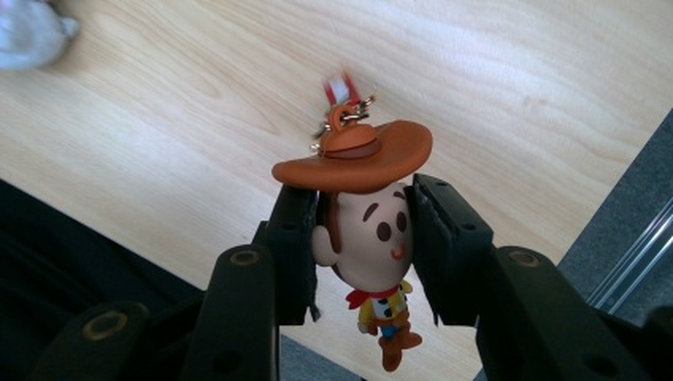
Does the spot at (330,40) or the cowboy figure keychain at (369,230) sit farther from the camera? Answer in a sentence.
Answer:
From the camera's viewpoint, the farther of the spot at (330,40) and the cowboy figure keychain at (369,230) is the spot at (330,40).
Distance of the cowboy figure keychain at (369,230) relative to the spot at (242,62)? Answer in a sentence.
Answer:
A straight line from the spot at (242,62) to the cowboy figure keychain at (369,230) would be 19.4 cm long.
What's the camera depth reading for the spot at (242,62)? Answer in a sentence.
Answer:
From the lens, the spot at (242,62) is about 23.8 cm away.
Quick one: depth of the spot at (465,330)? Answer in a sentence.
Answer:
Looking through the camera, the spot at (465,330) is about 26.5 cm away.
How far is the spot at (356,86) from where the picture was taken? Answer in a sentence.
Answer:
The range from the camera to the spot at (356,86) is 23.9 cm.
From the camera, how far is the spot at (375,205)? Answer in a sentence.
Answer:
Looking through the camera, the spot at (375,205) is about 8.9 cm away.
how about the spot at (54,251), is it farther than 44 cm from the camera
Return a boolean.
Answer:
false
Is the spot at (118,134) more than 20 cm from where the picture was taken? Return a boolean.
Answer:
true
